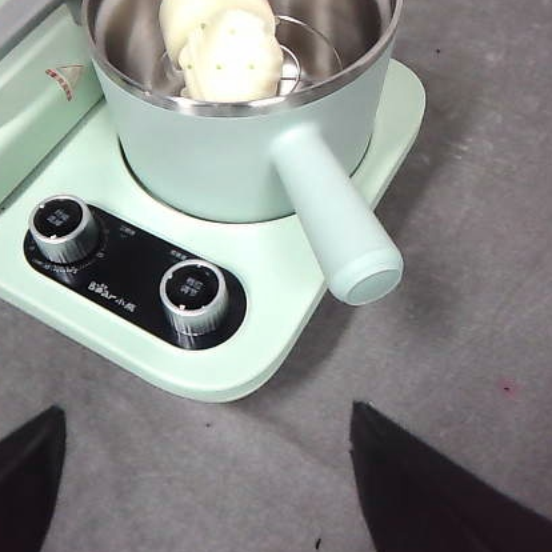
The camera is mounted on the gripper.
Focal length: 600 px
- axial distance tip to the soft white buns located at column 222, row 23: 226 millimetres
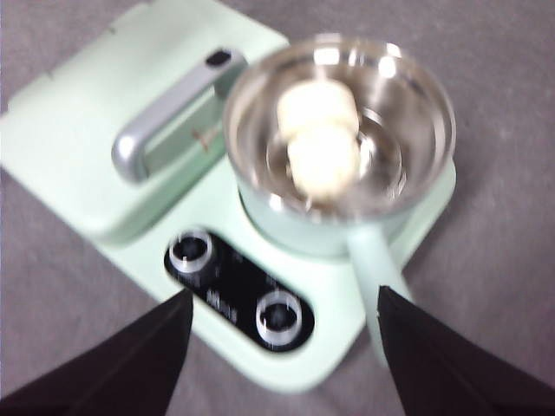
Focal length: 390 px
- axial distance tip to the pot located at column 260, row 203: 136 millimetres
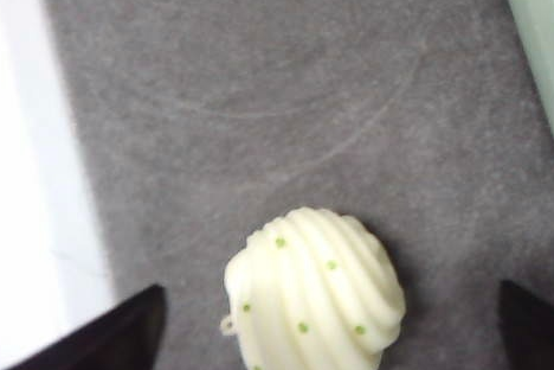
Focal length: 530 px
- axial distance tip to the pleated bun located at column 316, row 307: 24 millimetres
